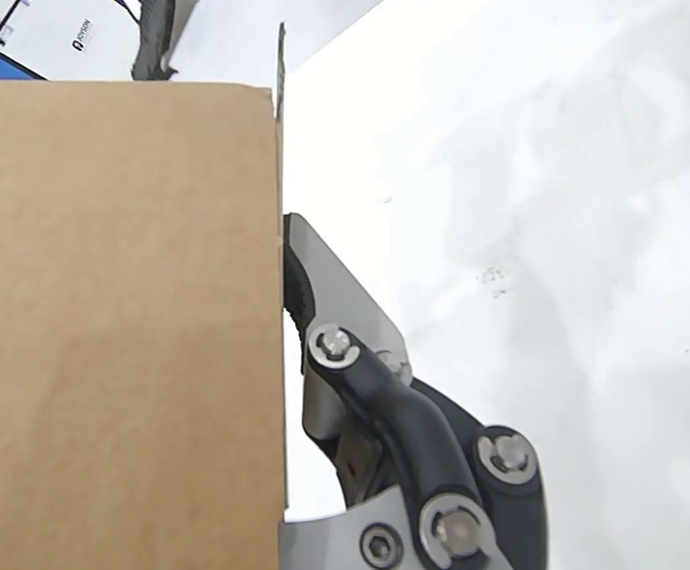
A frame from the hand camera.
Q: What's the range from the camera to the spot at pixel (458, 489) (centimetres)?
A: About 6.8 centimeters
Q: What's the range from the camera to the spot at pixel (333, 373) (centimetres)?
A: About 8.6 centimeters
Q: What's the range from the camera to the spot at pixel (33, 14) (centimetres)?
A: About 305.2 centimeters
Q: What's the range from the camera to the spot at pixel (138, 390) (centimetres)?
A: About 6.0 centimeters
